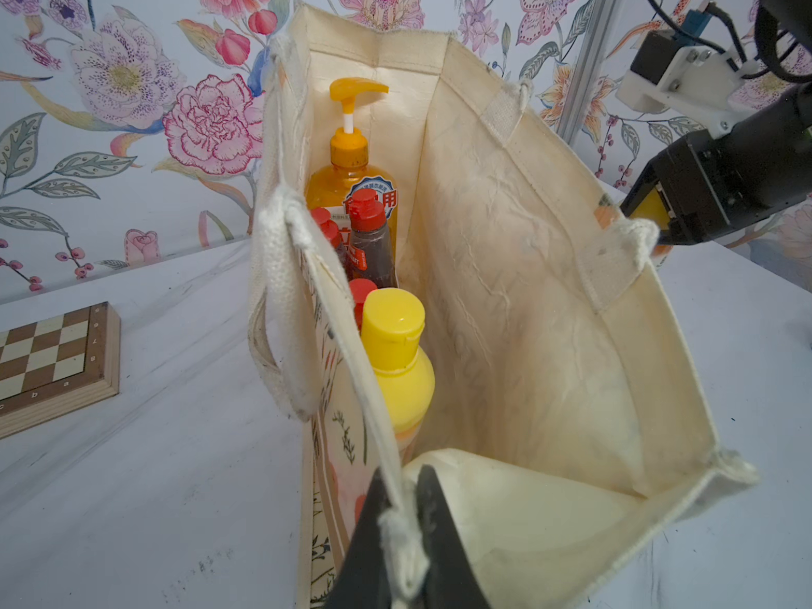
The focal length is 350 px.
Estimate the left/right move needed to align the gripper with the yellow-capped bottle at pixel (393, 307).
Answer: left 0.6 cm
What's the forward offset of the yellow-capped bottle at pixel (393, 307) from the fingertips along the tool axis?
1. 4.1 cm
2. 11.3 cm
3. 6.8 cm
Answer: 3
